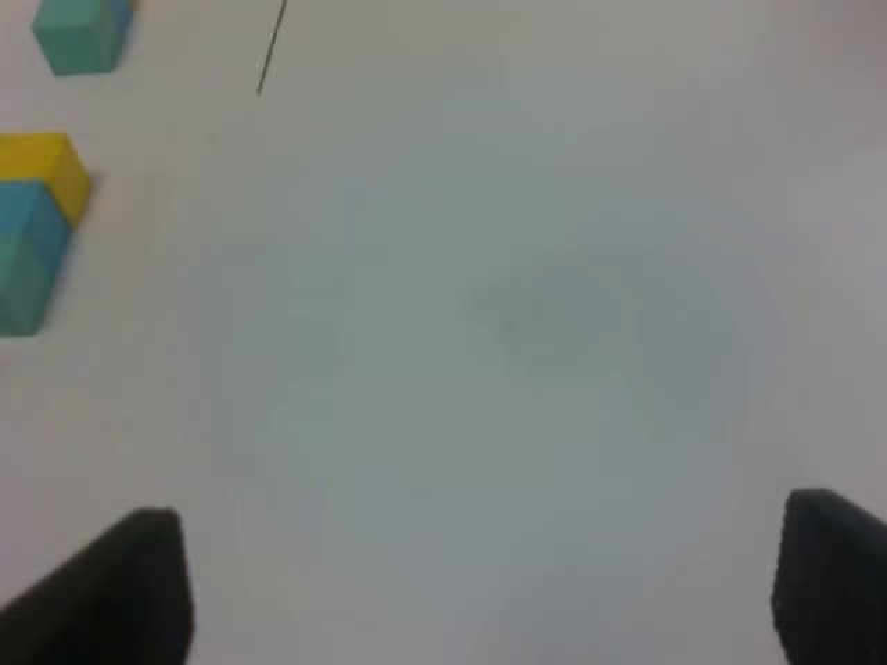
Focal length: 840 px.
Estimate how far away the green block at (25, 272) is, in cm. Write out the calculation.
Real span ~ 5.0 cm
Edges: (25, 238), (25, 334)
Apparent span = 334 - 238 = 96 px
Depth = focal length * real span / apparent span = 840 * 5.0 / 96 = 43.8 cm
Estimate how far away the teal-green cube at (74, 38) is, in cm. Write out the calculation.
Real span ~ 5.7 cm
Edges: (36, 38), (121, 38)
Apparent span = 121 - 36 = 85 px
Depth = focal length * real span / apparent span = 840 * 5.7 / 85 = 56.3 cm
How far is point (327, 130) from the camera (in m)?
0.551
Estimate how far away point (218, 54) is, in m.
0.603
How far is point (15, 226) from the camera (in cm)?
44.8
